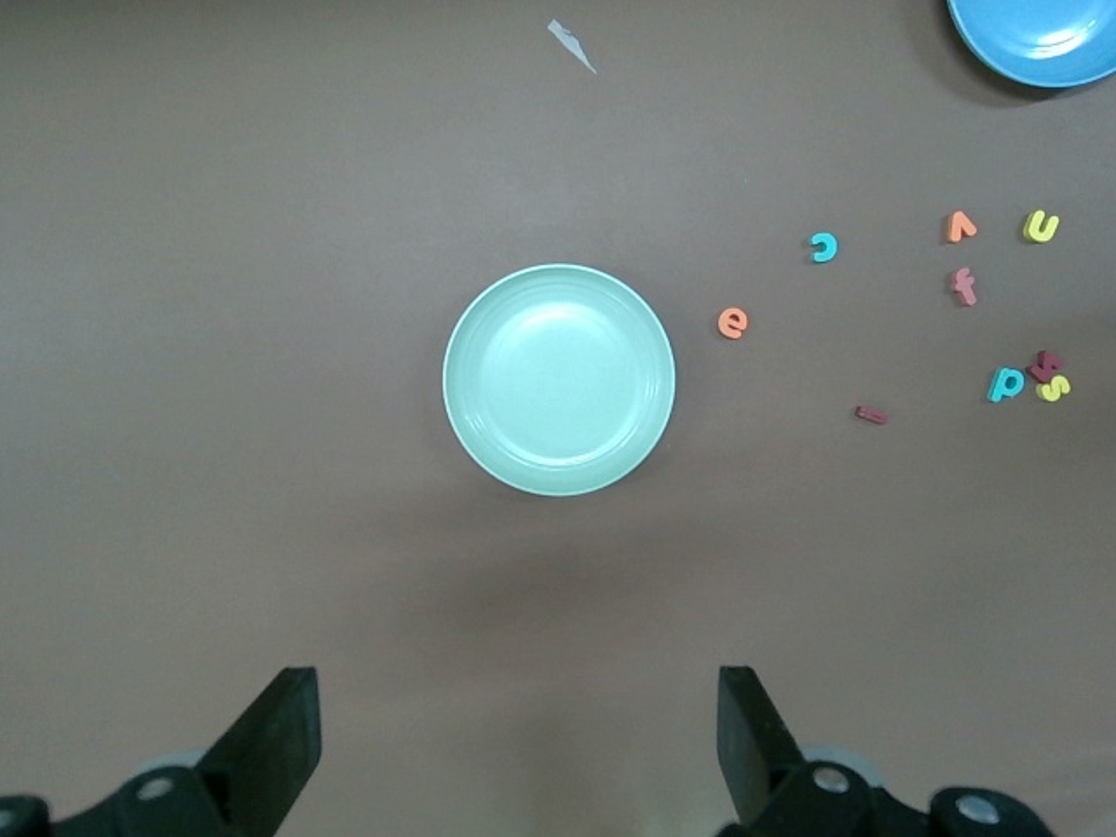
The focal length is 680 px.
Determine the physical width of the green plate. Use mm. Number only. 196
